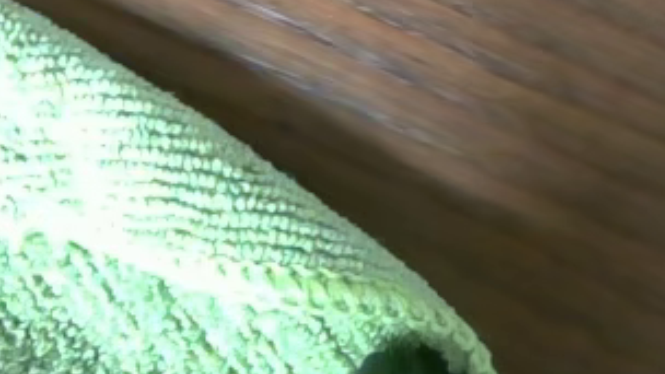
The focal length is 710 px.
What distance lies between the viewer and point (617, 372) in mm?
93

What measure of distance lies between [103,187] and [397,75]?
0.138 feet

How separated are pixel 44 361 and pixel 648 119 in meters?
0.090

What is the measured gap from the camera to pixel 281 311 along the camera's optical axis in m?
0.096

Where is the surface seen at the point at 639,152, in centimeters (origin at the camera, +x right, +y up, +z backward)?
(4.0, 0.5, -8.9)

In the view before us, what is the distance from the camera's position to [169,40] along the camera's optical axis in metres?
0.098

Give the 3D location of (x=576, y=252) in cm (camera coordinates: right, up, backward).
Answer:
(3.2, -0.9, -9.2)

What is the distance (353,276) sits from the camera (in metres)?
0.091

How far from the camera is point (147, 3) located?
0.098 m

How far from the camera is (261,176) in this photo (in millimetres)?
95

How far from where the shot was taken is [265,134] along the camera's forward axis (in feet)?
0.321

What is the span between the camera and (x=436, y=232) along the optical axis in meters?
0.095

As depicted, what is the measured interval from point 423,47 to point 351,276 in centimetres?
3.1

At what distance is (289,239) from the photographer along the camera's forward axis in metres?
0.093

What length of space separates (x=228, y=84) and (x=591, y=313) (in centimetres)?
5.8

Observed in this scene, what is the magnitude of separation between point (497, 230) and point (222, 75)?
0.140 feet

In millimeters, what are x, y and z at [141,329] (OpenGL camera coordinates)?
(-26, -20, -103)
